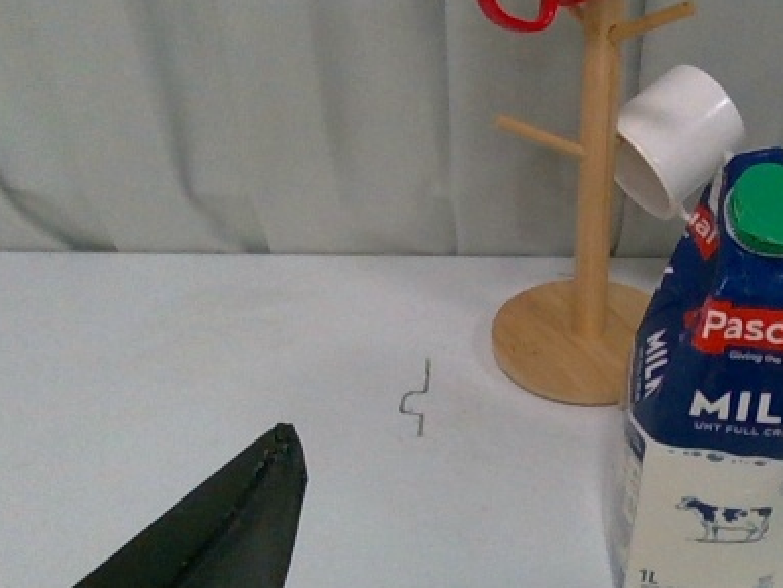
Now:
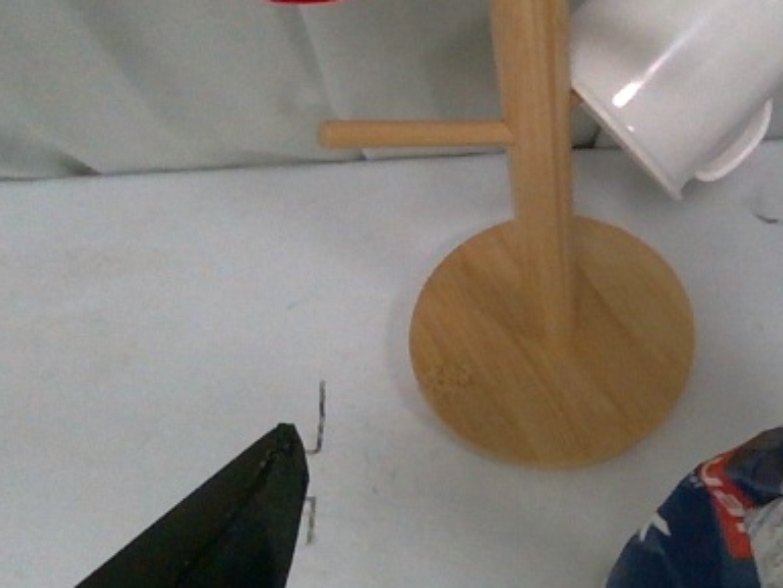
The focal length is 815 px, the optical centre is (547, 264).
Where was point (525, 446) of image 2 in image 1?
[571, 384]
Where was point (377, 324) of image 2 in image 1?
[466, 333]
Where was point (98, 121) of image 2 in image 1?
[297, 198]
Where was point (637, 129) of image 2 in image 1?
[655, 159]
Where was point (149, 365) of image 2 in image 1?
[307, 345]
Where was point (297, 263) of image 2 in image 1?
[411, 301]
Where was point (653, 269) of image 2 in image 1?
hidden
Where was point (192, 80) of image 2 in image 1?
[369, 171]
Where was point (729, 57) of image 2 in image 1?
[700, 123]
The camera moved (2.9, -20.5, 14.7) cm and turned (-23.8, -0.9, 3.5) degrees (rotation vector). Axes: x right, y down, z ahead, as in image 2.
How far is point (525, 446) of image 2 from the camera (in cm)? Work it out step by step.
Match in image 1: (571, 384)
Lens distortion: small
Without the rotation = (571, 384) rotated by (23.8, 0.9, -3.5) degrees = (582, 37)
Disparity in y = 37 - 446 = -409 px
Pixels from centre = 37 - 264 = -227 px
Depth = (focal length * move down - pixels from centre * move ahead) / disparity = (815 * (-20.5) - (-227) * 14.7) / (-409) = (-16707.5 - (-3336.9)) / (-409) = -13370.6 / (-409) = 32.7 cm
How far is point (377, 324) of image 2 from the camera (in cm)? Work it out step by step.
Match in image 1: (466, 333)
Lens distortion: small
Without the rotation = (466, 333) rotated by (23.8, 0.9, -3.5) degrees = (469, -11)
Disparity in y = -11 - 324 = -335 px
Pixels from centre = -11 - 264 = -275 px
Depth = (focal length * move down - pixels from centre * move ahead) / disparity = (815 * (-20.5) - (-275) * 14.7) / (-335) = (-16707.5 - (-4042.5)) / (-335) = -12665 / (-335) = 37.8 cm
